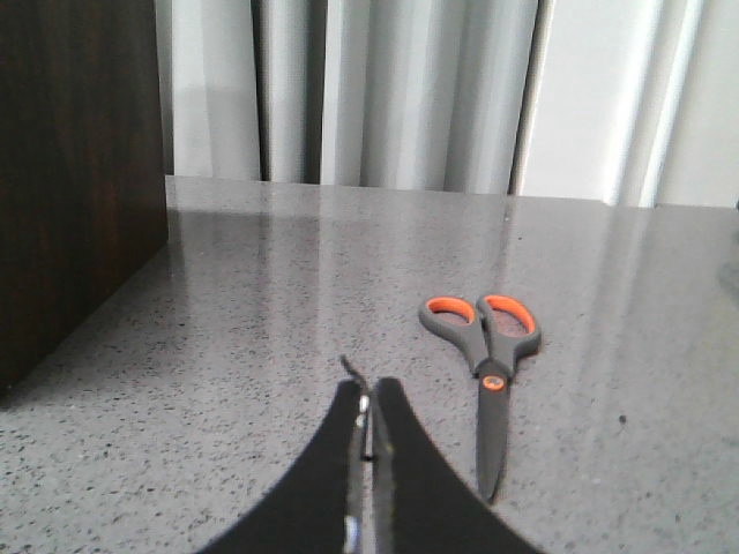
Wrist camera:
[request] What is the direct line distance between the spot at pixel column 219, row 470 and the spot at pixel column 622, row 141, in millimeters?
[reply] 638
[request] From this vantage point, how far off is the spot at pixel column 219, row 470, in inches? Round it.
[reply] 9
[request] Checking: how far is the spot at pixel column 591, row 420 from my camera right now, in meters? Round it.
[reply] 0.29
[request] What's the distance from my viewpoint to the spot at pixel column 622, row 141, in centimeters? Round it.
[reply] 70
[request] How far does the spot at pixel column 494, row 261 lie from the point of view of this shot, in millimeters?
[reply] 502
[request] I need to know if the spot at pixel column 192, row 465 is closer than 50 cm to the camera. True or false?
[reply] true
